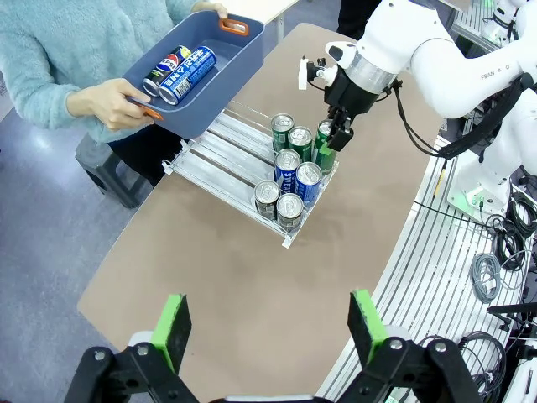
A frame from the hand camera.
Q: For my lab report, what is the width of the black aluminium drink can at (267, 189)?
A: 0.043 m.
